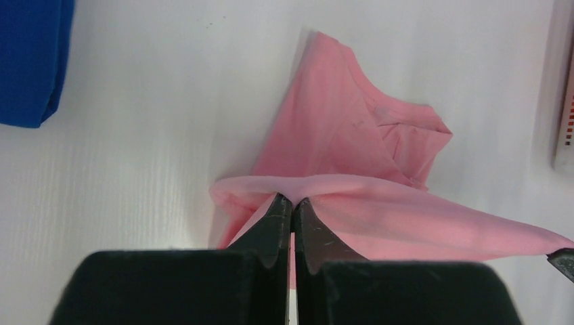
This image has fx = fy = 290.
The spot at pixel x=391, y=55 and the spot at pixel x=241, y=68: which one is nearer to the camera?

the spot at pixel x=241, y=68

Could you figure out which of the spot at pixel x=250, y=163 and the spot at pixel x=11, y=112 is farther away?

the spot at pixel x=250, y=163

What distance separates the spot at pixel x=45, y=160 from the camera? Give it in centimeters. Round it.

22 cm

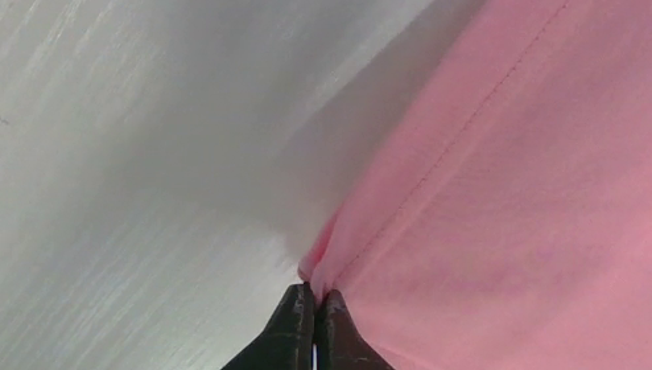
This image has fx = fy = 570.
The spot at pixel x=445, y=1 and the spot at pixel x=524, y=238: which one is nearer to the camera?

the spot at pixel x=445, y=1

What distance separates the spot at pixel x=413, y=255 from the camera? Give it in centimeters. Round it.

16 cm

